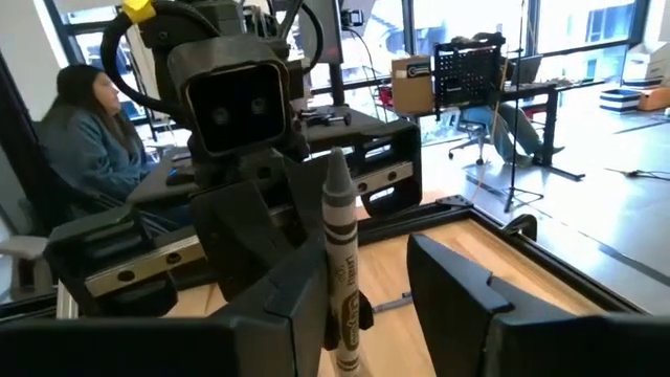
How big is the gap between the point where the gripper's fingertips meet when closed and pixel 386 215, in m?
0.105

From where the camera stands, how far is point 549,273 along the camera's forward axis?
52.4 centimetres

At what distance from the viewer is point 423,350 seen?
42.6 centimetres

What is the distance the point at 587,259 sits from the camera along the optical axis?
74.92 inches

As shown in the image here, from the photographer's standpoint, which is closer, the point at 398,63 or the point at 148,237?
the point at 148,237

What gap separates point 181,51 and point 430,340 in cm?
16.2

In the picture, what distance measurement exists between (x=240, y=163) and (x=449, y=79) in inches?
90.62

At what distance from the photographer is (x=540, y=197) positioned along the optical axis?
265.5 centimetres

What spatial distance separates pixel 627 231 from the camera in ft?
6.866

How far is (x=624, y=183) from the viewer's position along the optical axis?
8.779 feet

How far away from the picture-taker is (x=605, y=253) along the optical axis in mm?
1921

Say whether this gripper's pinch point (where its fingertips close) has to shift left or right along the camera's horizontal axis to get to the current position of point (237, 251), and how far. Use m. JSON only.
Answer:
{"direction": "left", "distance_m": 0.056}

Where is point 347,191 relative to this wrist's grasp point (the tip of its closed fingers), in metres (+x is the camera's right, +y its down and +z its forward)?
(-0.009, -0.018, -0.027)

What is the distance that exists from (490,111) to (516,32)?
1.553 metres

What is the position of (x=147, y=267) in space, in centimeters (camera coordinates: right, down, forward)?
(-8.7, 3.6, 15.2)

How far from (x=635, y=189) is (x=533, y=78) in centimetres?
115.3

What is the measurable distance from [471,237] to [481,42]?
6.451ft

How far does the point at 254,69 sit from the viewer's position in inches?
6.11

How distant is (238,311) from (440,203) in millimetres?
742

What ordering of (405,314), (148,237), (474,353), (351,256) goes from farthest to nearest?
(405,314)
(148,237)
(351,256)
(474,353)

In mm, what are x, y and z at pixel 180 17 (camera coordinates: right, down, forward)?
(-89, -94, 185)

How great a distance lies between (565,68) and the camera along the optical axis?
14.082 ft

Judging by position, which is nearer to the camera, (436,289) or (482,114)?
(436,289)

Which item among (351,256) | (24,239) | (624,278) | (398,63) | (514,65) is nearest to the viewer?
(351,256)

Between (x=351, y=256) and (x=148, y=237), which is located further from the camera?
(x=148, y=237)

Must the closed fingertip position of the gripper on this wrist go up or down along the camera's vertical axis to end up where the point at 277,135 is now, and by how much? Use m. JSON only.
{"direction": "up", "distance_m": 0.047}

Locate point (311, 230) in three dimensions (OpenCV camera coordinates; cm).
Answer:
(-1.3, 1.8, 14.2)
